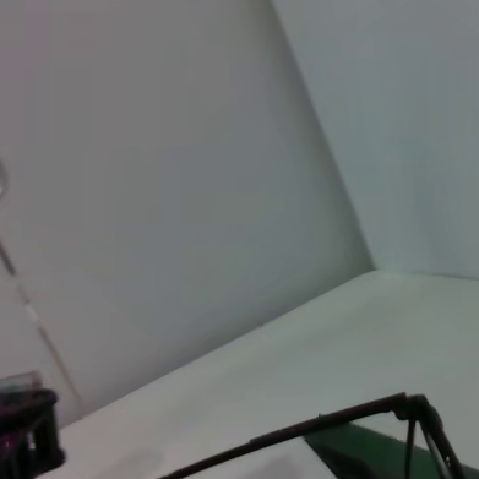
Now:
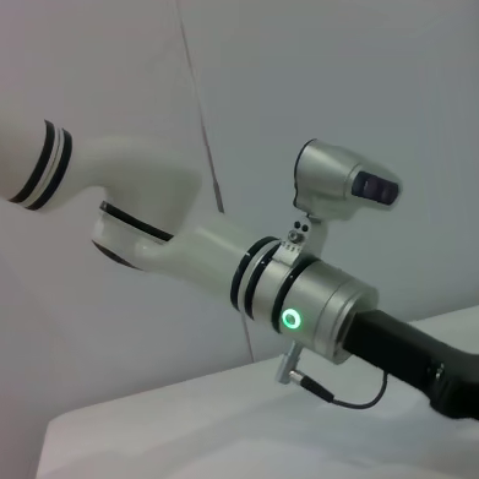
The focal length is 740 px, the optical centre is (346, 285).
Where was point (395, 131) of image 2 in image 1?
[194, 142]
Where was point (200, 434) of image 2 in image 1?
out of view
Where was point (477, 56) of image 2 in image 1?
[264, 47]
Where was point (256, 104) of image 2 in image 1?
[28, 145]
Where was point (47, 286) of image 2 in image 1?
out of view
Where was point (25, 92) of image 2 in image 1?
out of view
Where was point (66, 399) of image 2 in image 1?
out of view
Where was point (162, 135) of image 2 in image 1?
out of view
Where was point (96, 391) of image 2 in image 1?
out of view
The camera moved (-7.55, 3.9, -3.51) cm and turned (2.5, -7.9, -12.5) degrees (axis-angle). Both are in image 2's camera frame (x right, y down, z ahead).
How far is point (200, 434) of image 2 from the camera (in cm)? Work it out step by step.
In image 1: out of view, so can't triangulate
Estimated depth ≈ 64.4 cm
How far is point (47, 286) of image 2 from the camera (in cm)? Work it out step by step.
In image 1: out of view, so can't triangulate
Estimated depth ≈ 74.7 cm
